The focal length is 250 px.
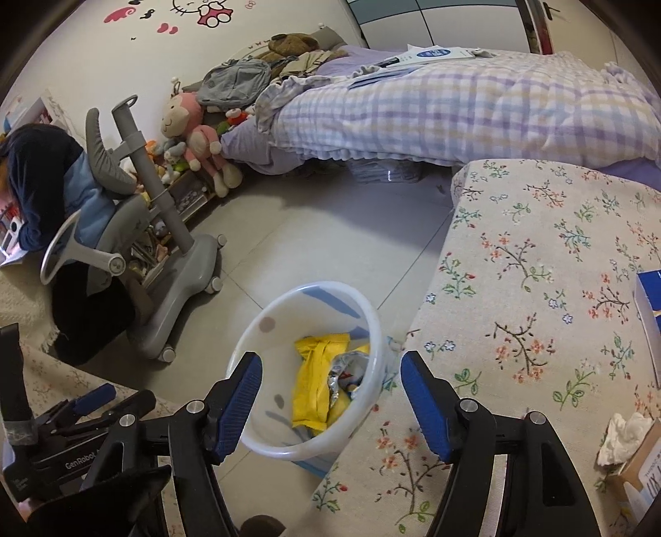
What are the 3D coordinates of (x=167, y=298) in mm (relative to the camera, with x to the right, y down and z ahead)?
(-615, 30, 805)

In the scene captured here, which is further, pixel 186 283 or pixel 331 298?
pixel 186 283

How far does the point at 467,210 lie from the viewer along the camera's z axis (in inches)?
9.80

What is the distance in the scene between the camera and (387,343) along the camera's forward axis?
193 millimetres

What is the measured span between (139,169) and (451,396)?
106.7cm

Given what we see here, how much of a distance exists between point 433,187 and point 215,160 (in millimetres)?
1150

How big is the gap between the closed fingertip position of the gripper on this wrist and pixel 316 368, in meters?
0.186

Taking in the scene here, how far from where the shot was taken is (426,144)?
0.427 meters

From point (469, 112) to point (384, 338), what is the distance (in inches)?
16.82

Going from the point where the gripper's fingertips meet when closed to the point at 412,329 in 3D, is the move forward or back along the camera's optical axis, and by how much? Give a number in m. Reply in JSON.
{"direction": "forward", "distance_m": 0.069}

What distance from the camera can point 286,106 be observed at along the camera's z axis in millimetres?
685

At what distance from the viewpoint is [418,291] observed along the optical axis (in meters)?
0.579

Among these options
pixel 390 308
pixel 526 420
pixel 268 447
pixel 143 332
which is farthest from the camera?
pixel 143 332

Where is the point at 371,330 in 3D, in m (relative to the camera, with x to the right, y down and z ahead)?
(0.031, 0.032, 0.199)

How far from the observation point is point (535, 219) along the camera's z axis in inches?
7.70

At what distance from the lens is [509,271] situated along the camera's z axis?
183 millimetres

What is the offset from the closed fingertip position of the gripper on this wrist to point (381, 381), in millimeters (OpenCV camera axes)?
(35, 30, 49)

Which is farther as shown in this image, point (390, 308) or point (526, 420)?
point (390, 308)

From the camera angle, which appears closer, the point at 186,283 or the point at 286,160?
the point at 186,283

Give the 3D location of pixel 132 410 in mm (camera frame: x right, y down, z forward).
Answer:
(-145, 87, 127)

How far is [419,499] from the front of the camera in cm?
11.4

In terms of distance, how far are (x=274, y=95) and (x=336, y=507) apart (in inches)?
39.11

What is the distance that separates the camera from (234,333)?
2.361 ft

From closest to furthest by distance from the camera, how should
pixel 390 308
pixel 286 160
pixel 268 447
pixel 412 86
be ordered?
pixel 268 447 → pixel 412 86 → pixel 390 308 → pixel 286 160

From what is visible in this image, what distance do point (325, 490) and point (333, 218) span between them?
83.0 cm

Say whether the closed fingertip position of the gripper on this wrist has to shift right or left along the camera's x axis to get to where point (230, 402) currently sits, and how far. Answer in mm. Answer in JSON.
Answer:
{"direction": "left", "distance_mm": 37}

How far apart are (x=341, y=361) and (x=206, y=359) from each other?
59.0 cm
